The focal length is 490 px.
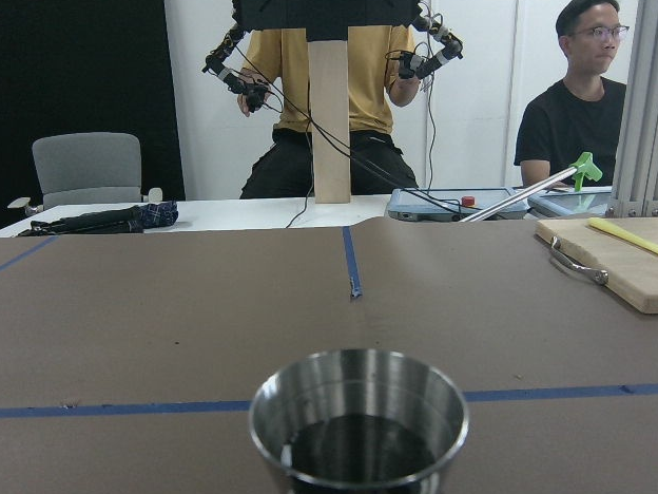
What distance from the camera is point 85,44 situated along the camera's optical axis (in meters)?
2.192

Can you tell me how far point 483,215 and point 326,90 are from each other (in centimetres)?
50.9

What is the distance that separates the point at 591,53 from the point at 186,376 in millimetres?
1766

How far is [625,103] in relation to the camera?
625mm

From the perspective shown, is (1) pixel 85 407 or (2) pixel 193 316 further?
(2) pixel 193 316

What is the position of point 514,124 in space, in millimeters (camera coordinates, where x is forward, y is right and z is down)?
(2519, 952, -632)

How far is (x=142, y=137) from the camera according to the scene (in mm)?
2331

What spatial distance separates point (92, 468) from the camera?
0.256 m

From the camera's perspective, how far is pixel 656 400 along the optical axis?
0.290 metres

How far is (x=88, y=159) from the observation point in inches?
86.22

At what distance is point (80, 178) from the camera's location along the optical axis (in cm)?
220.2

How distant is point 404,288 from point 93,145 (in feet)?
6.905

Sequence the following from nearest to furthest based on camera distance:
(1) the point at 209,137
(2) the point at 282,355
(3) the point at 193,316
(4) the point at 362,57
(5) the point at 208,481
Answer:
(5) the point at 208,481, (2) the point at 282,355, (3) the point at 193,316, (4) the point at 362,57, (1) the point at 209,137

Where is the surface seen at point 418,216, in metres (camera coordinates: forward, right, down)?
(1.078, 0.196, -0.066)

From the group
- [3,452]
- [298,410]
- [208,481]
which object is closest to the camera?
[298,410]

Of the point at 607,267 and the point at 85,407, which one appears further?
the point at 607,267

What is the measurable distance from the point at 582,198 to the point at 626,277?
759 mm

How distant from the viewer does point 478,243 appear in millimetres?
590

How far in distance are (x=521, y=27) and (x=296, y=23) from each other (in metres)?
1.675

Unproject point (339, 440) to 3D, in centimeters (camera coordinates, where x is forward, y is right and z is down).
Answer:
(12.9, 0.3, 5.1)

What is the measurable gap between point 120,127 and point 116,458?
2.322 meters

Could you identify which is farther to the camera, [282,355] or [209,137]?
[209,137]

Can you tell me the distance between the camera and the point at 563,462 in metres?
0.246
